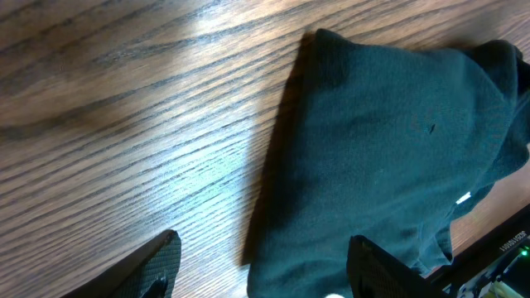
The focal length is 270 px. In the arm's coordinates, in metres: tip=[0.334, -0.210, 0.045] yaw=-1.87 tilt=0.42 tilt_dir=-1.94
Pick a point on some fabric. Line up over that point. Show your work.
Fabric: at (411, 136)
Where the gripper would land: (222, 170)
Gap right in the image ≈ 0.102 m
Gap up in the image ≈ 0.012 m
Image right, in the arm's axes = (cos(yaw), sin(yaw)) = (cos(-1.87), sin(-1.87)) = (-0.295, -0.956)
Image up, in the arm's axes = (-sin(yaw), cos(yaw)) = (0.956, -0.295)
Move = gap right · image right + gap up · image up = 0.102 · (-0.295, -0.956) + 0.012 · (0.956, -0.295) = (-0.019, -0.101) m
Target = tip + move = (0.334, -0.210) + (-0.019, -0.101) = (0.315, -0.311) m
Distance to move = √((-0.019)² + (-0.101)²) = 0.103 m
Lined up before moving (within 0.02 m)? 0.103 ≥ 0.02, so no
